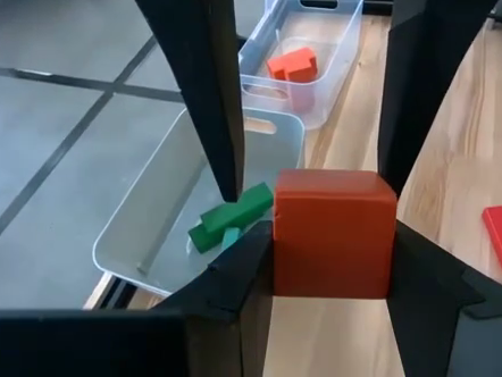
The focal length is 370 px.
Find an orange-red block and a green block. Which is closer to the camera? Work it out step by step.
Orange-red block: pixel (333, 202), depth ≈ 9.0 cm
Green block: pixel (235, 214), depth ≈ 36.7 cm
Compare the depths: 9.0 < 36.7
Closer: orange-red block
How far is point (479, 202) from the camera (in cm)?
37.2
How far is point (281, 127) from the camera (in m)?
0.383
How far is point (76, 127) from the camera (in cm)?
196.6
